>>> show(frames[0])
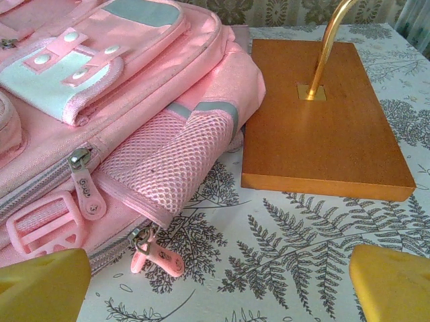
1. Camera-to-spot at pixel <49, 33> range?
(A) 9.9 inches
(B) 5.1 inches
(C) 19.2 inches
(A) 9.9 inches
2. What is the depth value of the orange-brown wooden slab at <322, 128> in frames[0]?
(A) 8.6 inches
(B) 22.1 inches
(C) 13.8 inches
(A) 8.6 inches
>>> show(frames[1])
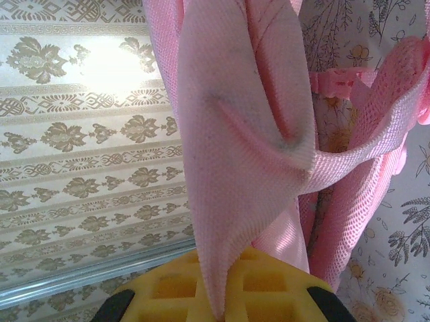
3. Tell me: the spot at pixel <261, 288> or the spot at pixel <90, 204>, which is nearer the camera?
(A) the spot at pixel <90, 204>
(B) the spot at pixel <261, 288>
(B) the spot at pixel <261, 288>
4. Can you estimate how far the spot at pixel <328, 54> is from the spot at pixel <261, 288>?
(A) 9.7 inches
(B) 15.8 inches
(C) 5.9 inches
(A) 9.7 inches
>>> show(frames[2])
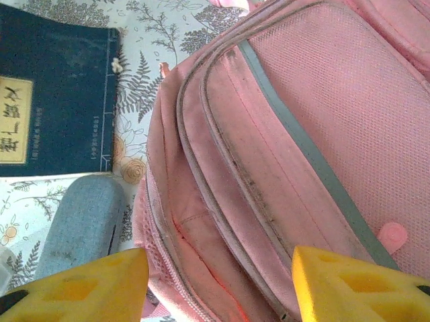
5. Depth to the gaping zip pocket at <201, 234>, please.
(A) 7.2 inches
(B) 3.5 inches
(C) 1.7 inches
(A) 7.2 inches
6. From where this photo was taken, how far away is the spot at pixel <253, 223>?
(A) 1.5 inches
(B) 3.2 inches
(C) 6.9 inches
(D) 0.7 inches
(C) 6.9 inches
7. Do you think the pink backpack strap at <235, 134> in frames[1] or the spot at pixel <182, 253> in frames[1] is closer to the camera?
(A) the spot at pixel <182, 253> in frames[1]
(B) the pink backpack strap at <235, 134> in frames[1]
(B) the pink backpack strap at <235, 134> in frames[1]
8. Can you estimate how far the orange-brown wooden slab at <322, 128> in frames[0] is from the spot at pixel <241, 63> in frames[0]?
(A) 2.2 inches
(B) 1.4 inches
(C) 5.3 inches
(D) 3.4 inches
(D) 3.4 inches
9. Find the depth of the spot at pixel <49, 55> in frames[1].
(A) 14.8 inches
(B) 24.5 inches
(A) 14.8 inches
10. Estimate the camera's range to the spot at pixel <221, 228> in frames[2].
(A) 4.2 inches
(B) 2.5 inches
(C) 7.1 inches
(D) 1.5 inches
(C) 7.1 inches
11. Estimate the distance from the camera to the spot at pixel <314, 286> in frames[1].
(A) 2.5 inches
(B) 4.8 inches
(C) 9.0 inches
(A) 2.5 inches
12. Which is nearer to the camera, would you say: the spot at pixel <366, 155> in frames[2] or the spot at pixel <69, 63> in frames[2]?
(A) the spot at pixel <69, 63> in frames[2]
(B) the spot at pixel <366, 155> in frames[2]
(B) the spot at pixel <366, 155> in frames[2]
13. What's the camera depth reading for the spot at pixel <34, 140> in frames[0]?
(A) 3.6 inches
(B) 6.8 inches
(B) 6.8 inches
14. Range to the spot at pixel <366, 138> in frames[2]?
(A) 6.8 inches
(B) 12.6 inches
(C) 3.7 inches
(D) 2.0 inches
(A) 6.8 inches
